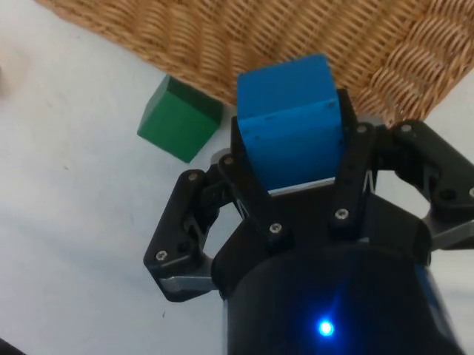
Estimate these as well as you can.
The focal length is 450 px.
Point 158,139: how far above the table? 1.9 in
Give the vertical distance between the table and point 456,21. 1.2 in
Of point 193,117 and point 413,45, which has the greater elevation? point 193,117
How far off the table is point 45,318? 0.0 in
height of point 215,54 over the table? 1.5 in
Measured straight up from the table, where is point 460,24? 1.4 in
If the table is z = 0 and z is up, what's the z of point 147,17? 1.6 in
